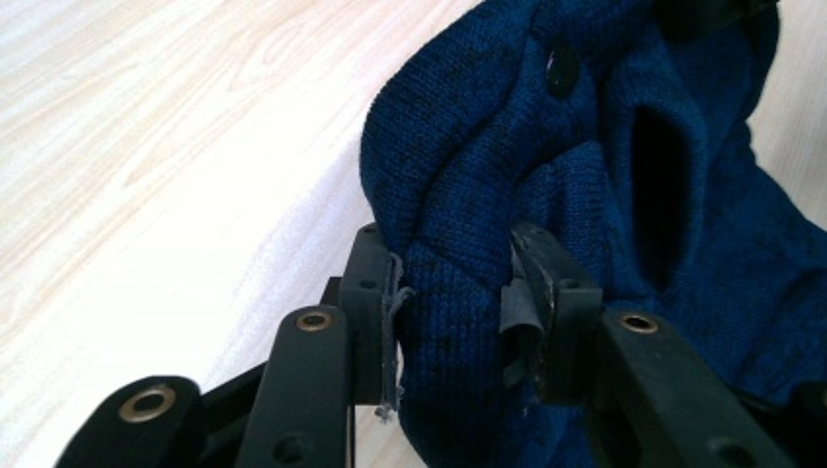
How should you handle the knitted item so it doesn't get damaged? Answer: Grip a thick fold gently and lift slowly, so the knit doesn't snag or stretch.
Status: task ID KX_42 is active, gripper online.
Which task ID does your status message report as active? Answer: KX_42
How far from the small dark button at (560,65) is the wool at (459,322) (millimetres)? Answer: I get 63 mm.
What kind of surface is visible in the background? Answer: It is a pale surface with a light wood-grain pattern.
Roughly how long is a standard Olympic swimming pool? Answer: 50 metres
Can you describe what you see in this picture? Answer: A black two-fingered gripper is holding a fold of dark blue knitted fabric above a light surface.
What's your best estimate of how long the small dark button at (560,65) is (millimetres)? Answer: I'd put the small dark button at (560,65) at 12 mm.
